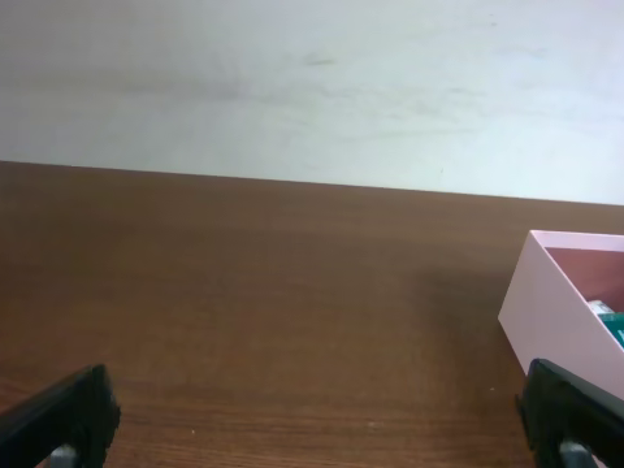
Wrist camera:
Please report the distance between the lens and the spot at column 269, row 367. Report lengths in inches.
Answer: Approximately 13 inches.
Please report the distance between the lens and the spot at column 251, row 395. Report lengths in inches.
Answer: Approximately 12 inches.
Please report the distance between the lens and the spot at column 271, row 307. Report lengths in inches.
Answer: Approximately 15 inches.
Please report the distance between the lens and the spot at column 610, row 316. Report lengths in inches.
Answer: Approximately 12 inches.
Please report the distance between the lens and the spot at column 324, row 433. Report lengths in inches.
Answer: Approximately 11 inches.
